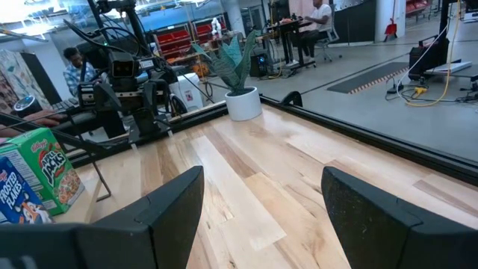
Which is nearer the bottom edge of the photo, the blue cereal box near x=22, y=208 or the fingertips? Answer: the blue cereal box near x=22, y=208
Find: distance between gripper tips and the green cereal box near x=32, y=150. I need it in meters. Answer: 0.395
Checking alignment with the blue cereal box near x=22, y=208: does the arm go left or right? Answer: left
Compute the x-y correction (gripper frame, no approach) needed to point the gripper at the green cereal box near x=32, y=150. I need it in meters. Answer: left 0.315 / down 0.085
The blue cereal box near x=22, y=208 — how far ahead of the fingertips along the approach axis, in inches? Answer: 4.9
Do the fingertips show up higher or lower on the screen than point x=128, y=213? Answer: higher
